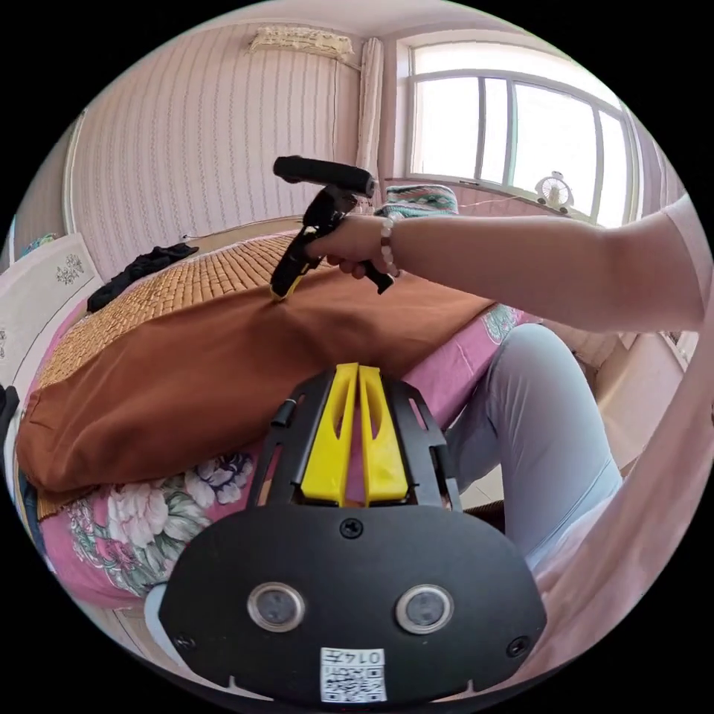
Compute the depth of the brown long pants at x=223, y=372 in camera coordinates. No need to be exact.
22 cm
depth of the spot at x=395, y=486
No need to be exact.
6 cm
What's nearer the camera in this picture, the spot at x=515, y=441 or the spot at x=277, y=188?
the spot at x=515, y=441
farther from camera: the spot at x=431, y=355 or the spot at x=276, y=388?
the spot at x=431, y=355
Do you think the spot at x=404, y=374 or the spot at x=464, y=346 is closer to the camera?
the spot at x=404, y=374
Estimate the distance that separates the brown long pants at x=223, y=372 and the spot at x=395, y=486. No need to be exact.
23 cm
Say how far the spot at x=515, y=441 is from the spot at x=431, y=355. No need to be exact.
26 cm
